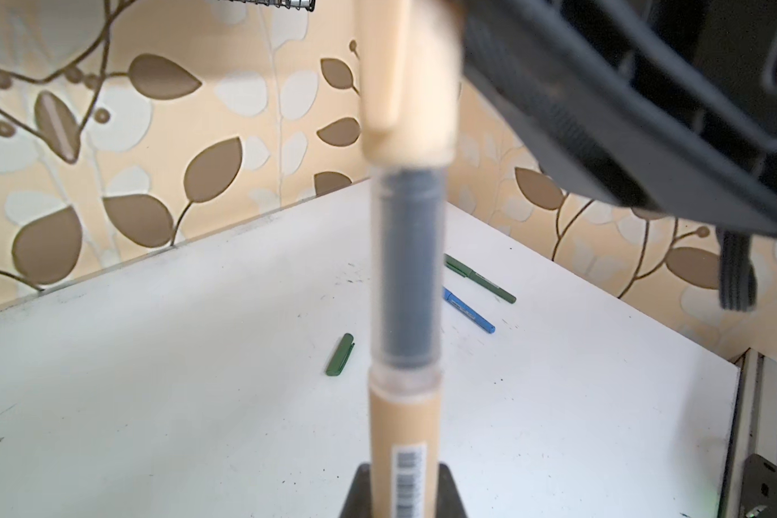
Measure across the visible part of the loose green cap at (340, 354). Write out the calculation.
Physical size ~ 5.4 cm
Opposite edges: (330, 376), (351, 334)
Size in the image = sqrt((351 - 330)**2 + (376 - 334)**2) = 47 px
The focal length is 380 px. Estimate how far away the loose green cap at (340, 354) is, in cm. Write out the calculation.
Distance from the camera = focal length * physical size / size in the image = 380 * 5.4 / 47 = 43.7 cm
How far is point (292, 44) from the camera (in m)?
0.59
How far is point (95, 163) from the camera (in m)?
0.47
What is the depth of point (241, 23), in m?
0.53
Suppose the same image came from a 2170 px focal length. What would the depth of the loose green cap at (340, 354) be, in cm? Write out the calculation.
Distance from the camera = focal length * physical size / size in the image = 2170 * 5.4 / 47 = 249.3 cm
